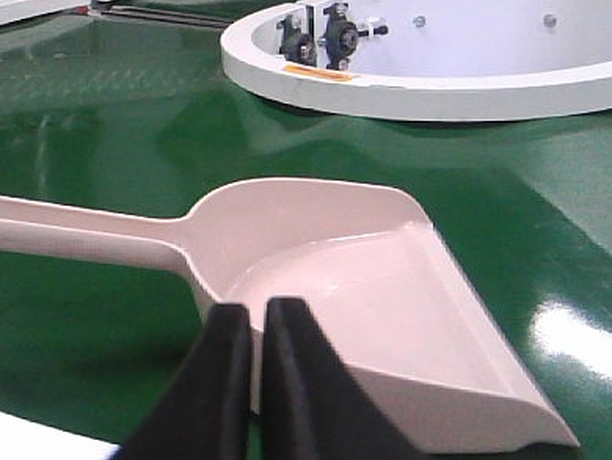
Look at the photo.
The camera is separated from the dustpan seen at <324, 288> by 459mm.
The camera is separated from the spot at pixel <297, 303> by 114mm.
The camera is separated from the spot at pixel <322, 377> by 94mm.
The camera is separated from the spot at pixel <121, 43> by 1126mm.
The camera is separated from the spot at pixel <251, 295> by 452mm.
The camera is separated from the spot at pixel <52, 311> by 459mm.
